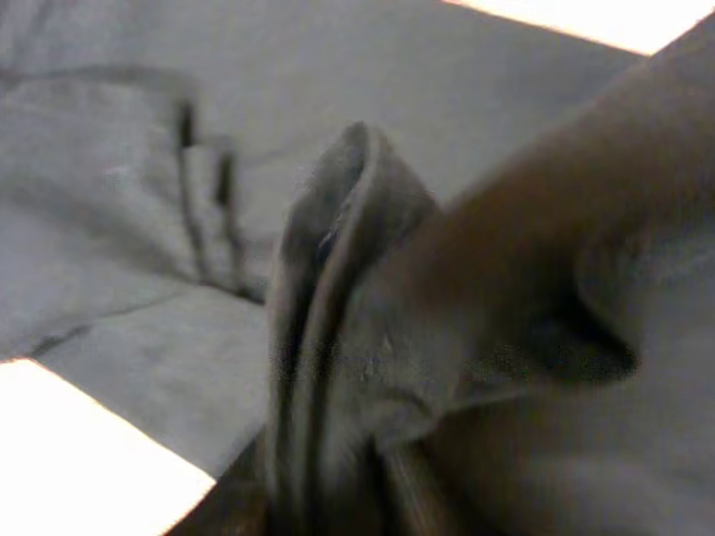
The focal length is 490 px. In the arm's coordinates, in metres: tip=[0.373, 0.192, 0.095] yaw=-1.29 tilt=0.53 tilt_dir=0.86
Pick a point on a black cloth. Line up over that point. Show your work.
Black cloth: at (122, 124)
Spot straight below the gripper: (334, 443)
Gap right in the picture ≈ -0.116 m
Gap up in the picture ≈ 0.095 m
Picture right, in the arm's axes = (cos(yaw), sin(yaw)) = (cos(-1.29), sin(-1.29)) = (0.277, -0.961)
Picture up, in the arm's axes = (-sin(yaw), cos(yaw)) = (0.961, 0.277)
Move = gap right × picture right + gap up × picture up = -0.116 × (0.277, -0.961) + 0.095 × (0.961, 0.277) = (0.059, 0.138) m
Goal = tip + move = (0.373, 0.192) + (0.059, 0.138) = (0.432, 0.330) m
Distance to move = √(0.059² + 0.138²) = 0.150 m
Already lined up (within 0.02 m)? 0.150 ≥ 0.02, so no
